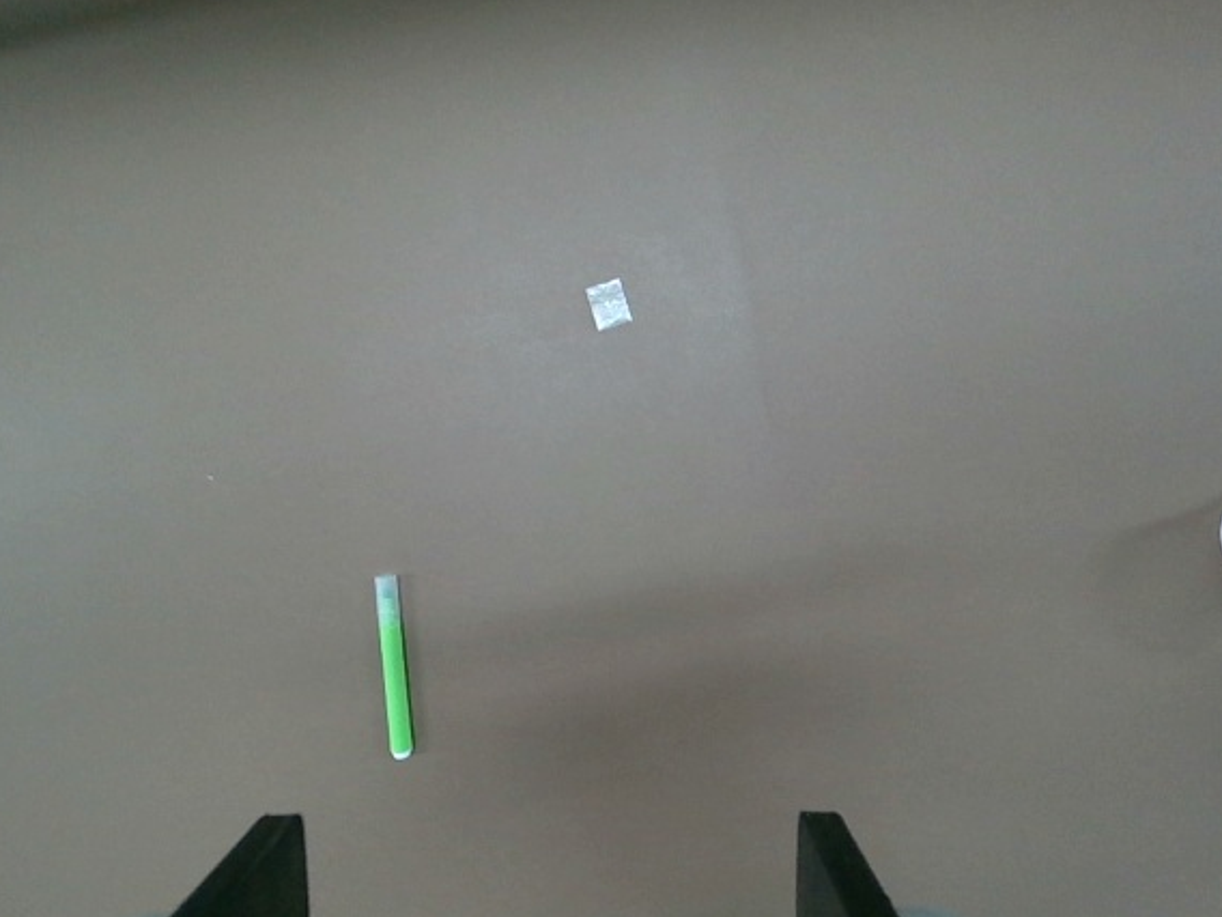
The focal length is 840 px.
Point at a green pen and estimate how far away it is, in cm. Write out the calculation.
Location: (392, 666)
Edge pixels: (386, 575), (403, 759)
Size in the image = sqrt((403 - 386)^2 + (759 - 575)^2) = 185 px
Actual size: about 13.3 cm
Distance = focal length * actual size / size in the image = 840 * 13.3 / 185 = 60.4 cm
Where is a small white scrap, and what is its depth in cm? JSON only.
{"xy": [607, 304], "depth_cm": 56.4}
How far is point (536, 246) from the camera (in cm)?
56.2
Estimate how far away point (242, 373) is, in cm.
57.8
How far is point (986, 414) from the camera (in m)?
0.560
